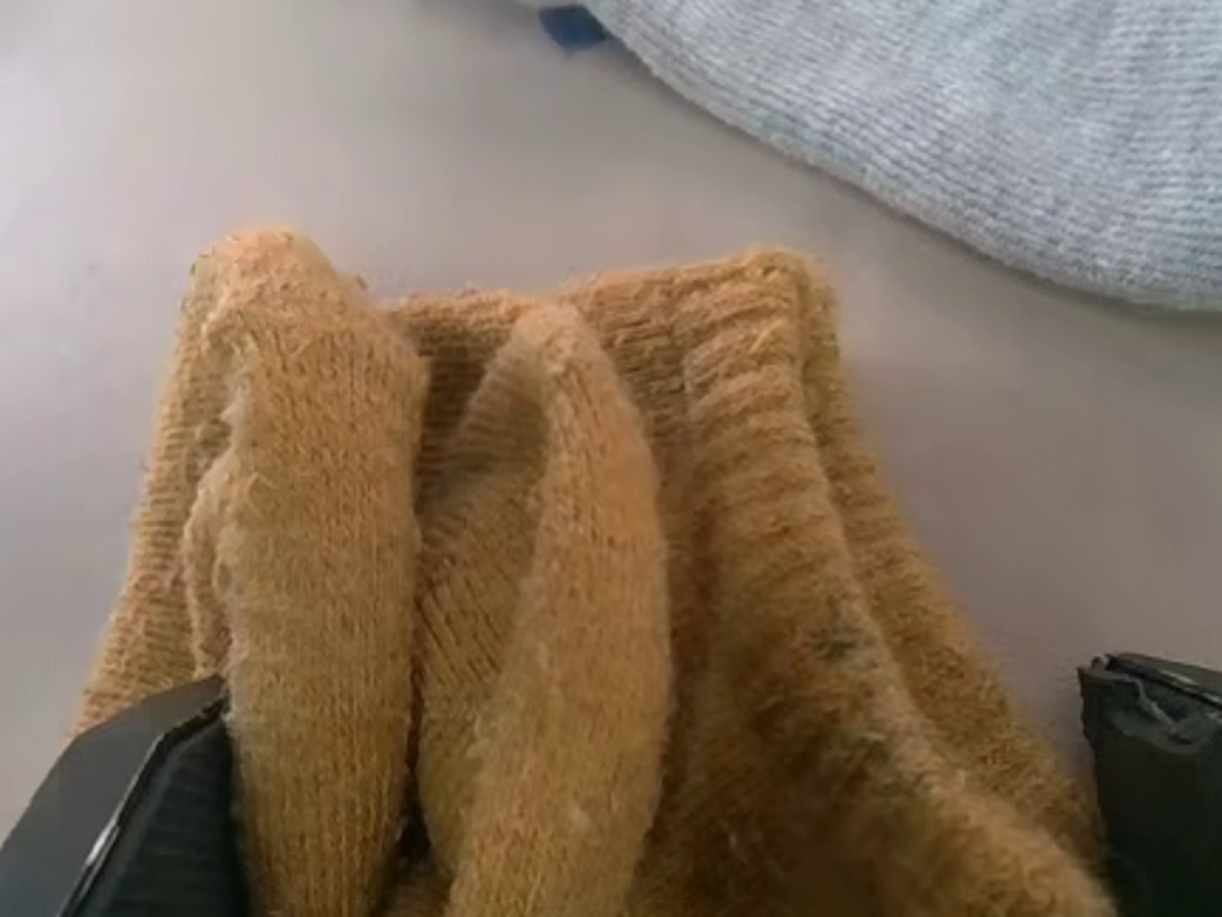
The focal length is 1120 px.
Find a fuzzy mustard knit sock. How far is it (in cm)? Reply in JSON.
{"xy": [680, 907], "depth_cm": 9.0}
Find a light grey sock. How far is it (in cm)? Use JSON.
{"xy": [1164, 103], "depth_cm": 11.1}
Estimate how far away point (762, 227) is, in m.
0.132
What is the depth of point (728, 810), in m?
0.090
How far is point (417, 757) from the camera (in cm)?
8.3
